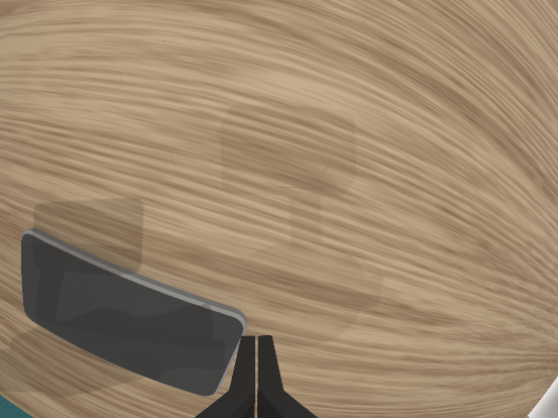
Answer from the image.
From the tips of the fingers, how far is it to the spot at pixel column 448, row 77? Reply in plain English.
=> The spot at pixel column 448, row 77 is 180 mm away.
What's the forward offset of the phone from the fingertips along the tool axis? Reply in plain English.
=> Something like 46 mm.
Alignment to the spot at pixel column 320, row 65, two components please: lateral and vertical. Reply in plain English.
=> 31 mm right and 120 mm up, then it's aligned.
left or right of the gripper, the phone? Reply in plain English.
=> I'm going with left.
Is the gripper currently to the right of the spot at pixel column 492, row 329, so that it must move left? (yes/no)
=> No
Up or down relative to the camera picture to get the arm pointing at the spot at pixel column 492, row 329? Reply in plain English.
=> It has to go down to point at the spot at pixel column 492, row 329.
